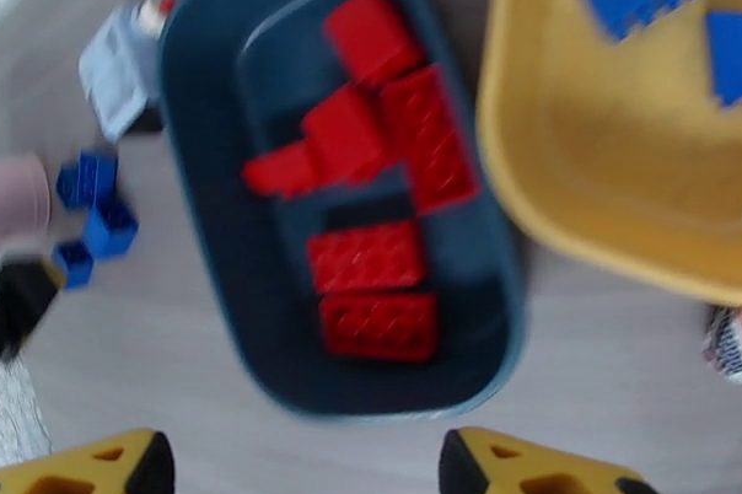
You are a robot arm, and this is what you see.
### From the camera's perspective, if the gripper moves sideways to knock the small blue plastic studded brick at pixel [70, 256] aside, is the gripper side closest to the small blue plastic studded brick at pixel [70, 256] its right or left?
Left.

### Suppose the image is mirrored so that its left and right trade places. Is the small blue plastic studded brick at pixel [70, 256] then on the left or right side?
Right.

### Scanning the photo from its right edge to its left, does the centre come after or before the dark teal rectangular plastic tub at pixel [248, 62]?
Before.

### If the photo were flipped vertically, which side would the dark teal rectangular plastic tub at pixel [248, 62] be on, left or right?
Left.

